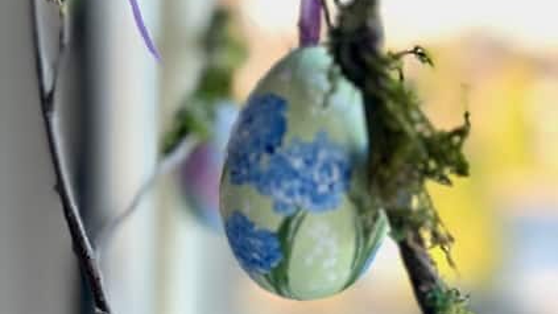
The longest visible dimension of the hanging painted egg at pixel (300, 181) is 59 millimetres.
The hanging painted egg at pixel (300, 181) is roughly 34 millimetres across.
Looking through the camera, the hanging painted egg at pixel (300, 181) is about 394 millimetres away.
